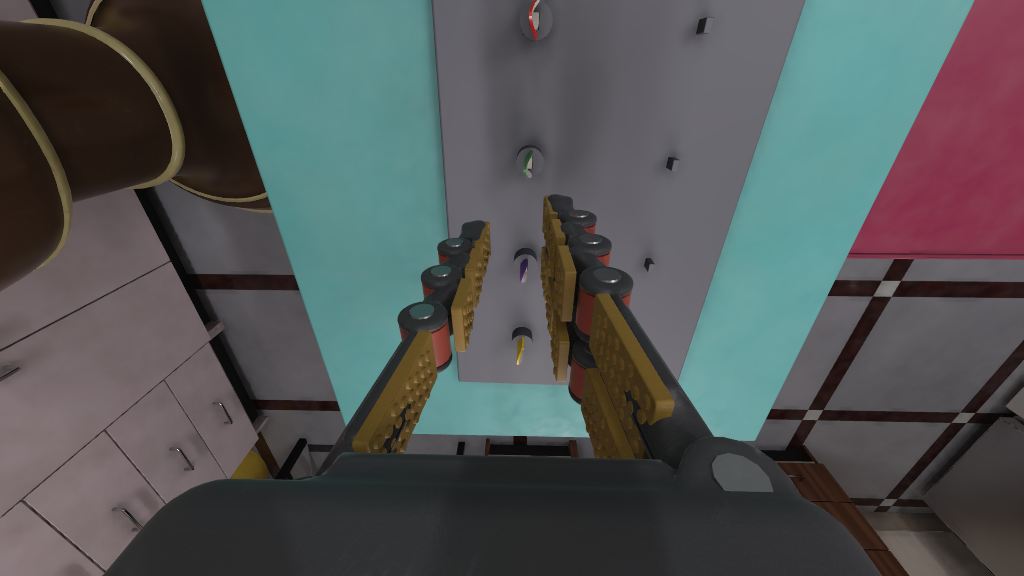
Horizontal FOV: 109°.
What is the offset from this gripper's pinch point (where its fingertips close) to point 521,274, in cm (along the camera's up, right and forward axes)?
(-0.5, 0.5, 9.0)

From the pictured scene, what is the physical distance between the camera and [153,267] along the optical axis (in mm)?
1067

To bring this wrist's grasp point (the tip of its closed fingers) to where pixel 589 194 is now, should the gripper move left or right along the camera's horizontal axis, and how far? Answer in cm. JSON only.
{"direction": "right", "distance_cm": 5.4}

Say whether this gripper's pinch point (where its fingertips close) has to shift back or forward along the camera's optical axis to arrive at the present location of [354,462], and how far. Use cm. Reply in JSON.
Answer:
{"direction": "back", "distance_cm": 11.2}

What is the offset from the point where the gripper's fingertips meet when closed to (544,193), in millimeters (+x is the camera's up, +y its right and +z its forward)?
(52, 22, 94)

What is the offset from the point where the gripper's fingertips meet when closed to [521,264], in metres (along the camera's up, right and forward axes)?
(0.002, 0.006, 0.104)

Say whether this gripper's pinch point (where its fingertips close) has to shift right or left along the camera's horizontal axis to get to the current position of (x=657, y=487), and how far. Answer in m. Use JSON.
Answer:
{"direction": "right", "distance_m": 0.019}

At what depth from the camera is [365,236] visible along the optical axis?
29.1cm

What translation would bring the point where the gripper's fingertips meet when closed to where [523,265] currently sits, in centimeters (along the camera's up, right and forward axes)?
(0.1, 0.7, 9.9)

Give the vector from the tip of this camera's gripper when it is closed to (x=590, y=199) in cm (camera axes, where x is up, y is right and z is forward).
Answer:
(4.8, 5.5, 9.5)

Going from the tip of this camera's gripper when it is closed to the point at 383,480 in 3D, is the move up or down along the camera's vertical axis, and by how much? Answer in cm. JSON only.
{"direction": "down", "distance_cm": 4.2}

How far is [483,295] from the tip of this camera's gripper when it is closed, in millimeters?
141

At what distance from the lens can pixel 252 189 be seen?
862mm

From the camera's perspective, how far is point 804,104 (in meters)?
0.236

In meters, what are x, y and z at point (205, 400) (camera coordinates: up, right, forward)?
(-0.382, -1.041, 1.248)

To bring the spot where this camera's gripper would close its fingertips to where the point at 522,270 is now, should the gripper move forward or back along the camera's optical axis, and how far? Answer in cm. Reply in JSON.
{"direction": "forward", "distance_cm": 9.4}

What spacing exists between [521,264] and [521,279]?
0.020 metres

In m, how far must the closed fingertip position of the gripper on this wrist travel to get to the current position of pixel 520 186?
0.108
